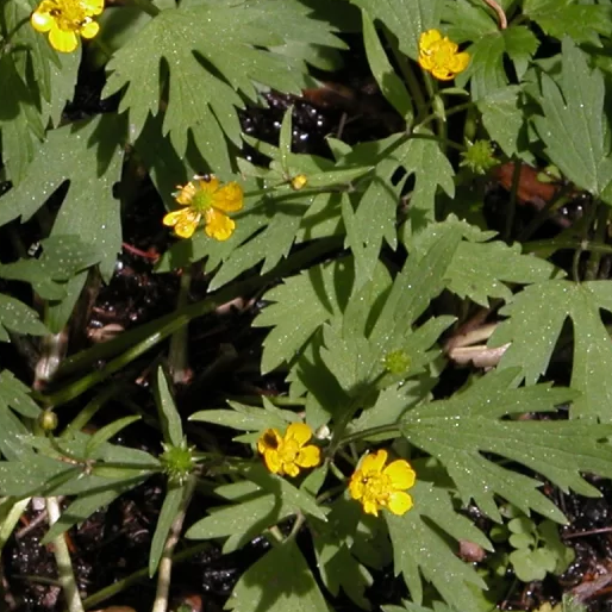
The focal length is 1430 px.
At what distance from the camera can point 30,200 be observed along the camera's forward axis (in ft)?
9.39

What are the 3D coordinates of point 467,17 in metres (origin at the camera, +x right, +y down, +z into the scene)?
(0.33, -0.59, 2.87)

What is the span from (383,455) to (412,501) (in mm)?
198

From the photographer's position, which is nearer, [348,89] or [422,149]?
[422,149]

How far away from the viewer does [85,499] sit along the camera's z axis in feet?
9.70

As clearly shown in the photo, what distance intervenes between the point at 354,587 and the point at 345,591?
263mm

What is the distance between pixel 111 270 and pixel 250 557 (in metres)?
0.92

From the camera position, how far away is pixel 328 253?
3.16 m

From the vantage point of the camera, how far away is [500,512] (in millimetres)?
3191

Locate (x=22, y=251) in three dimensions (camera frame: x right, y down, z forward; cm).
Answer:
(-67, -13, 342)

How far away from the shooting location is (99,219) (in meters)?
2.90

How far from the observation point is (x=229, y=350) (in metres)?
3.44

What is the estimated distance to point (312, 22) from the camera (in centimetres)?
288

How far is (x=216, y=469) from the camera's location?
292 centimetres

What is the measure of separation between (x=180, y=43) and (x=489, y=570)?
4.97ft

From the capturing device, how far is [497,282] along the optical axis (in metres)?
2.88

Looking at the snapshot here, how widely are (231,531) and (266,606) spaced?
19 centimetres

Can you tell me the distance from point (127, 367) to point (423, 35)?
1132 millimetres

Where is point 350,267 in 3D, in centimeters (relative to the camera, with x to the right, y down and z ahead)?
(9, -8, 294)

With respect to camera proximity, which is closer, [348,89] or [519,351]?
[519,351]

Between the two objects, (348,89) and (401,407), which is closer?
(401,407)
